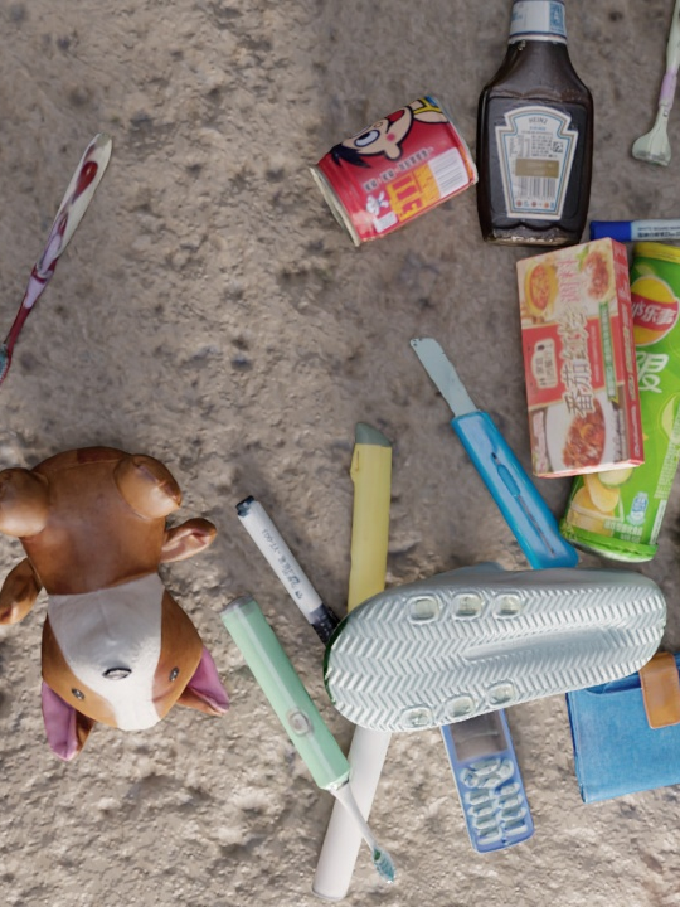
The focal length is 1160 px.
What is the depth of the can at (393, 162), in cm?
76.3
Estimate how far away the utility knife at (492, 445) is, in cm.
82.2
